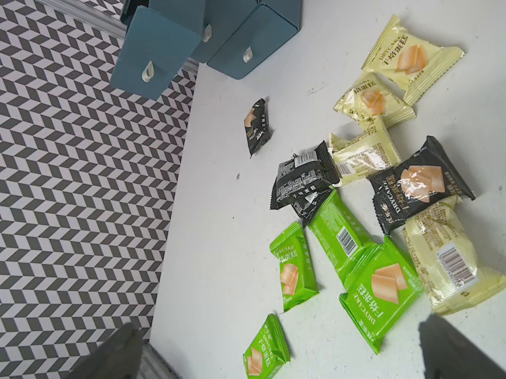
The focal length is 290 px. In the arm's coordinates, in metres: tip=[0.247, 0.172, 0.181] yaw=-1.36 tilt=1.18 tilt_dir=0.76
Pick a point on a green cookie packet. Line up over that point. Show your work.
Green cookie packet: at (289, 248)
Where the gripper would land: (483, 323)
Gap right in the image: about -0.175 m
Gap up in the image: about 0.068 m
Image right, in the arm's axes = (cos(yaw), sin(yaw)) = (cos(-1.36), sin(-1.36)) = (0.209, -0.978)
Image up, in the arm's axes = (-sin(yaw), cos(yaw)) = (0.978, 0.209)
Move = gap right * image right + gap up * image up = -0.175 * (0.209, -0.978) + 0.068 * (0.978, 0.209) = (0.030, 0.185) m
New position = tip + move = (0.247, 0.172) + (0.030, 0.185) = (0.277, 0.357) m
Length of the move = sqrt(0.030^2 + 0.185^2) = 0.187 m
Lined up to begin with (within 0.02 m)? 0.187 >= 0.02, so no
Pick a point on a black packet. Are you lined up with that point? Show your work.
Black packet: at (423, 180)
Where the gripper would land: (483, 323)
Gap right in the image: about -0.006 m
Gap up in the image: about 0.089 m
Image right, in the arm's axes = (cos(yaw), sin(yaw)) = (cos(-1.36), sin(-1.36)) = (0.209, -0.978)
Image up, in the arm's axes = (-sin(yaw), cos(yaw)) = (0.978, 0.209)
Move = gap right * image right + gap up * image up = -0.006 * (0.209, -0.978) + 0.089 * (0.978, 0.209) = (0.086, 0.024) m
New position = tip + move = (0.247, 0.172) + (0.086, 0.024) = (0.333, 0.196) m
Length of the move = sqrt(0.086^2 + 0.024^2) = 0.089 m
Lined up (within 0.02 m)? 0.089 >= 0.02, so no
